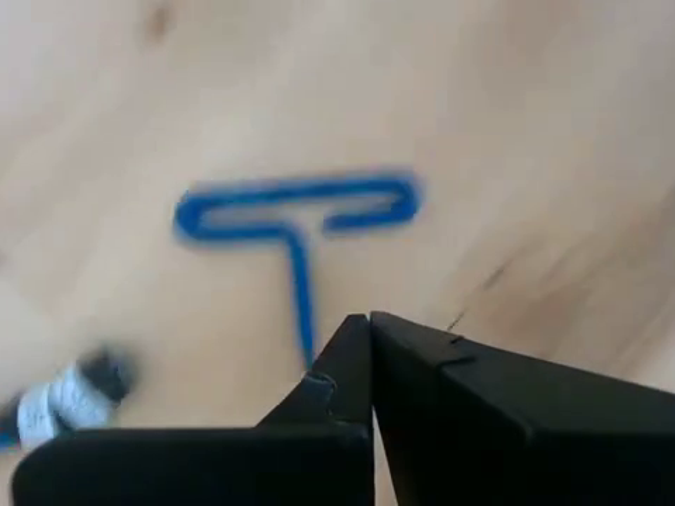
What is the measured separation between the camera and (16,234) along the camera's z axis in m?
0.144

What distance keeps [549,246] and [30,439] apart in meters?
0.174

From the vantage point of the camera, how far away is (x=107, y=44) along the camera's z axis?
0.486 ft

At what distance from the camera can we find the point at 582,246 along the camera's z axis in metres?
0.156

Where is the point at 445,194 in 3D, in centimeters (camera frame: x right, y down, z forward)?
(3.6, -1.9, 15.4)

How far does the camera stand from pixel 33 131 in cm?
14.5

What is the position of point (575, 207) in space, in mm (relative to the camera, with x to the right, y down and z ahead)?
(81, -15, 156)

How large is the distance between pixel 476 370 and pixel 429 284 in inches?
3.45

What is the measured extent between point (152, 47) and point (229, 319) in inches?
3.69

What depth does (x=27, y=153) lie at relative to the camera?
0.476ft

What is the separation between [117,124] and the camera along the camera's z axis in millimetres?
147

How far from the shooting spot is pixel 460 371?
6.4 centimetres

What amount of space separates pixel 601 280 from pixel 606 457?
139 mm

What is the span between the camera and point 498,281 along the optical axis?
0.504 ft

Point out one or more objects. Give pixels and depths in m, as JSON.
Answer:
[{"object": "table", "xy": [605, 169], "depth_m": 0.157}, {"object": "blue T-handle key", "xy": [297, 211], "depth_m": 0.150}]
